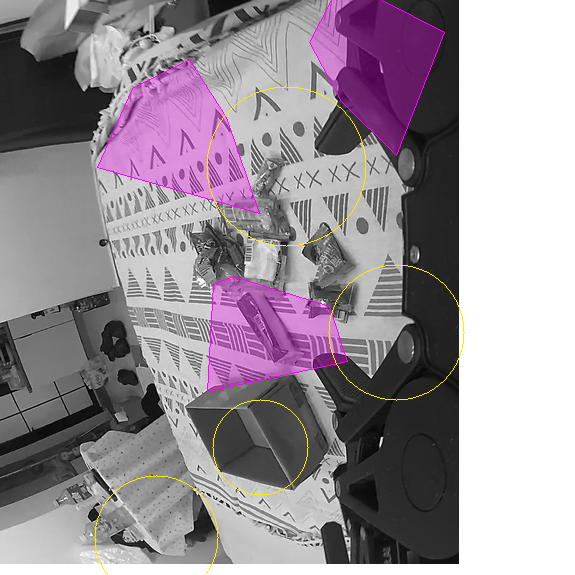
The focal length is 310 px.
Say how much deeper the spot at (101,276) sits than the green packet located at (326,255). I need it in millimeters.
1347 mm.
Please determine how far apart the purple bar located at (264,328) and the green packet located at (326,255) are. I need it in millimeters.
142 mm.
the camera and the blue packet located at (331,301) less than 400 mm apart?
Yes.
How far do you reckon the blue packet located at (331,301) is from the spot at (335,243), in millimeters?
67 mm.
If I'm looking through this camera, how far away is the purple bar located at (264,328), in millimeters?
421 mm.
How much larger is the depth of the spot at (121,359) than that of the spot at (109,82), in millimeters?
1670 mm.
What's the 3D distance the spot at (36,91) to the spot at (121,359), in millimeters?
2005 mm.
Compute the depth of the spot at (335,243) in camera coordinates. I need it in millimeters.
339 mm.
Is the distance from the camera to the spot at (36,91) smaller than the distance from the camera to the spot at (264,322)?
No.
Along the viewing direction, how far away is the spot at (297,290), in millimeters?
401 mm.
